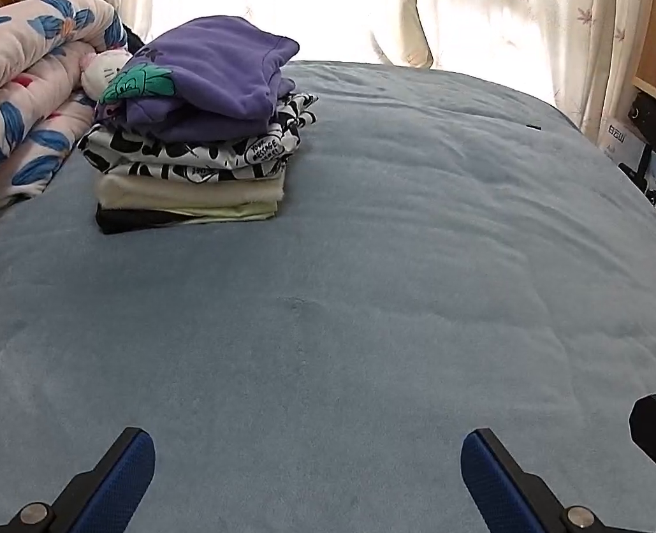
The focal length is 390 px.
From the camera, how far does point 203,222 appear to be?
0.52m

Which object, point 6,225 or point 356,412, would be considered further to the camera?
point 6,225

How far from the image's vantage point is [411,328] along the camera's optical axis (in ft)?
1.32

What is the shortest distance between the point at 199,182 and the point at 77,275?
198 mm

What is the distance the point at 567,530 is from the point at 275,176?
49.4 cm

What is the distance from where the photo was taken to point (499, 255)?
506 mm

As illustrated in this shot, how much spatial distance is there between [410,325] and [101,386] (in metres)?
0.32

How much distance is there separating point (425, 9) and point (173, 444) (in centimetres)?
137.0

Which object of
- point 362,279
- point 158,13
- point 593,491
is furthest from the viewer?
point 158,13

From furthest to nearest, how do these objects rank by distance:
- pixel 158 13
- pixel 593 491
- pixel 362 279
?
pixel 158 13 > pixel 362 279 > pixel 593 491

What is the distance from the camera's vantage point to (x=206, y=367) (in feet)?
1.13

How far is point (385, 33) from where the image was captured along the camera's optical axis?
115.5 centimetres

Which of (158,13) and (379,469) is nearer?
(379,469)

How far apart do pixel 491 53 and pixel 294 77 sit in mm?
725

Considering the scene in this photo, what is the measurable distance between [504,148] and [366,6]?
2.383 ft

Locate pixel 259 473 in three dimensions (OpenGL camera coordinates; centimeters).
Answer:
(-5.3, -15.9, -27.3)

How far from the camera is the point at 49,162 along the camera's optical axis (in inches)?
24.37

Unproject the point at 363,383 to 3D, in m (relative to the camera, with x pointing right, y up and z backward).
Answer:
(0.033, -0.106, -0.348)

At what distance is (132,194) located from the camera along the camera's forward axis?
0.48 m

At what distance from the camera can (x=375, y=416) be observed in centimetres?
32.3

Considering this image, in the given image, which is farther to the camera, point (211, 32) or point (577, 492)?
point (211, 32)

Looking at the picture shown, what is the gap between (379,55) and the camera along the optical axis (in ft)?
3.99

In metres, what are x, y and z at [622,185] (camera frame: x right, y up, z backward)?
(0.721, 0.231, -0.760)
